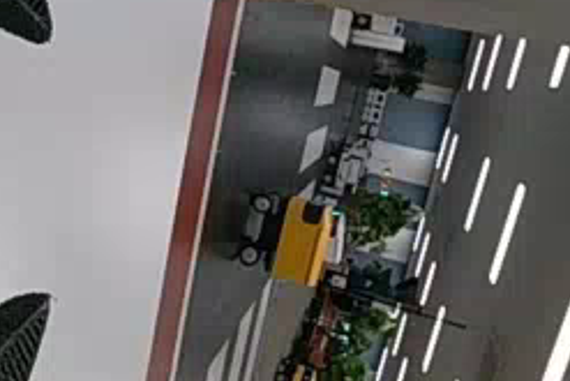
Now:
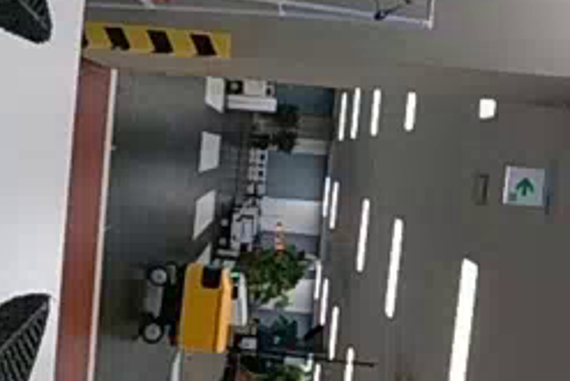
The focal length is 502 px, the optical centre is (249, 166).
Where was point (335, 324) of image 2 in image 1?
[431, 279]
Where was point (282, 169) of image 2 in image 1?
[400, 114]
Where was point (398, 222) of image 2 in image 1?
[520, 188]
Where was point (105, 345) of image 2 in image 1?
[204, 259]
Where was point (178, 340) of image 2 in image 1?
[272, 267]
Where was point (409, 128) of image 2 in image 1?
[554, 86]
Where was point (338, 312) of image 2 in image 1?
[435, 268]
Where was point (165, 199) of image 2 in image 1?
[276, 130]
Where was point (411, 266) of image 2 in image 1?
[528, 236]
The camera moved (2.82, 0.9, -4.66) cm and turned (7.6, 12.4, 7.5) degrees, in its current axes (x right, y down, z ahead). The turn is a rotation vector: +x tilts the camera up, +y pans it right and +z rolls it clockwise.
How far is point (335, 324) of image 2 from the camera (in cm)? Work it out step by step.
Same point in image 1: (431, 279)
Lens distortion: small
With the camera's turn undone = (431, 279) rotated by (-7.6, -12.4, -7.5) degrees = (337, 325)
Disparity in x = 337 − 335 = 2 px, too small to triangulate
Depth by eye ≈ 825.0 cm
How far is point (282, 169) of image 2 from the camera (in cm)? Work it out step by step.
Same point in image 1: (400, 114)
Lens distortion: small
With the camera's turn undone = (400, 114) rotated by (-7.6, -12.4, -7.5) degrees = (283, 170)
Disparity in x = 283 − 282 = 1 px, too small to triangulate
Depth by eye ≈ 922.0 cm
